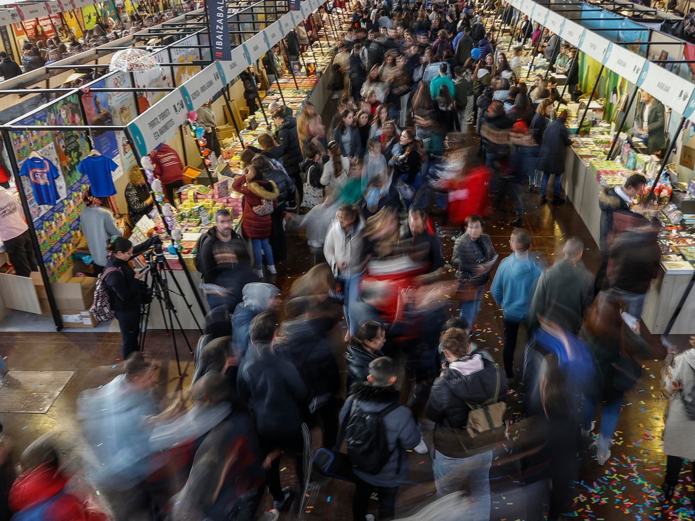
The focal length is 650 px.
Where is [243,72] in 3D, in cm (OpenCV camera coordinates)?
(-205, -373, 1372)

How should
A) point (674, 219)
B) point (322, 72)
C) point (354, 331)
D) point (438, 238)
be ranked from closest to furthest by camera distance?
1. point (354, 331)
2. point (438, 238)
3. point (674, 219)
4. point (322, 72)

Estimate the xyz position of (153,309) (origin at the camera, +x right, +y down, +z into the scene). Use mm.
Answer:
(-2203, 575, 7561)

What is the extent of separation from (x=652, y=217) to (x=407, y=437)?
15.1 ft

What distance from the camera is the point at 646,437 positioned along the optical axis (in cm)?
543

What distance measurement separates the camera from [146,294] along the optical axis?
6.05 metres

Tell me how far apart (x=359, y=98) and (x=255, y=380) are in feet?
30.7

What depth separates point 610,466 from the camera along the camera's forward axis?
16.7 ft

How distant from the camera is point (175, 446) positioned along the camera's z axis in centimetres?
362

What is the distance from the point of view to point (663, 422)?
527cm

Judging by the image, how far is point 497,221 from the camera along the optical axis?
32.3ft

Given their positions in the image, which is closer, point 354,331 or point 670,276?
point 354,331

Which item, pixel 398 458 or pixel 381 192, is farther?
pixel 381 192

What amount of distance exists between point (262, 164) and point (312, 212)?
88cm

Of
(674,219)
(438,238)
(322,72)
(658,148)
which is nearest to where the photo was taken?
(438,238)

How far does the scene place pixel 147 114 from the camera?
7020 mm

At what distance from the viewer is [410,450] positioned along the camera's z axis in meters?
4.37

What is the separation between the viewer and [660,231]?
763cm

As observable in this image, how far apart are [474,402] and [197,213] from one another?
5725mm

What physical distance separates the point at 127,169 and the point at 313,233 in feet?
14.0

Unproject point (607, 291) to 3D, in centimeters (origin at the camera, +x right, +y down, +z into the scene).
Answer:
(196, 23, 482)

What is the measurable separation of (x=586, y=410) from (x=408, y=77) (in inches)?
314

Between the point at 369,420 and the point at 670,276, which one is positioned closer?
the point at 369,420
